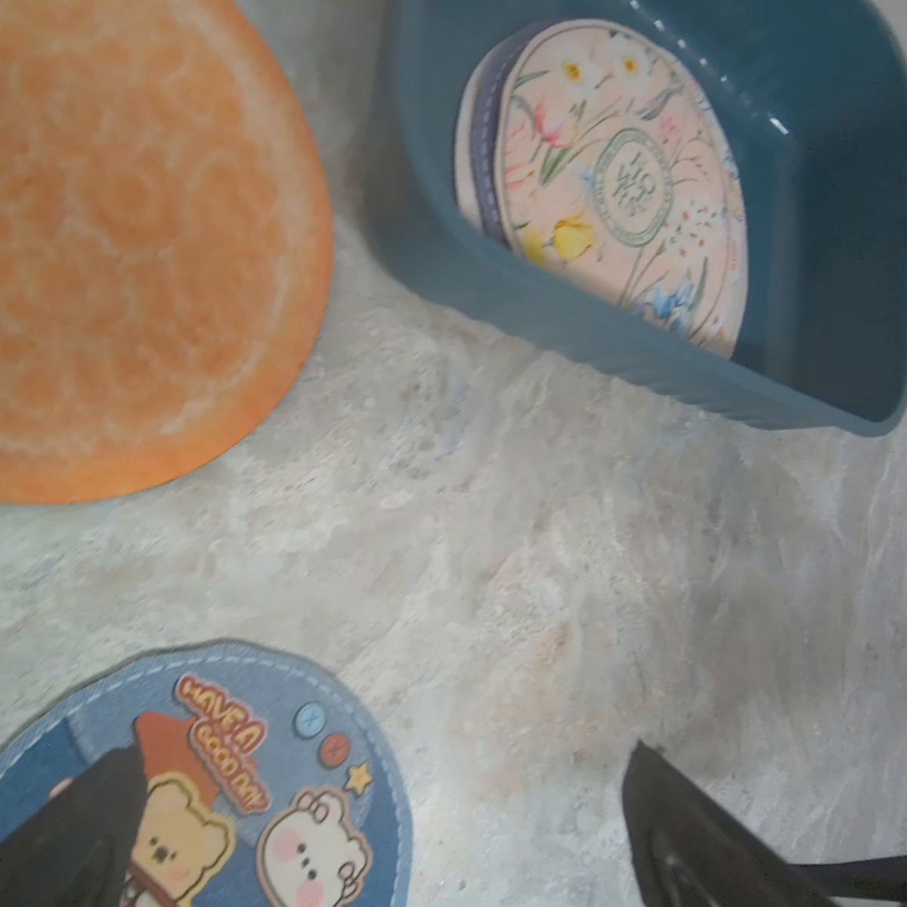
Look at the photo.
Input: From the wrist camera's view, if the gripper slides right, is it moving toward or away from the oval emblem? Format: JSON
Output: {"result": "toward"}
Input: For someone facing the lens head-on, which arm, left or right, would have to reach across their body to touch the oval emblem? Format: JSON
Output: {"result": "right"}
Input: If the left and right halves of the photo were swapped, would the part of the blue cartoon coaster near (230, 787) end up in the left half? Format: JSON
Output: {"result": "no"}
